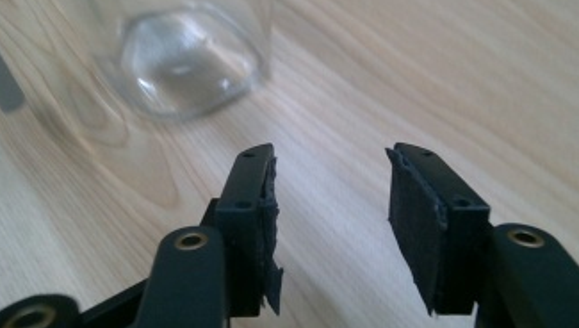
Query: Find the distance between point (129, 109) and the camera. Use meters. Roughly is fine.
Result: 0.17
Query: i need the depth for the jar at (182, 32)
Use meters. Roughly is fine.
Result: 0.20
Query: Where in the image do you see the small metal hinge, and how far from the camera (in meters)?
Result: Not in this picture.
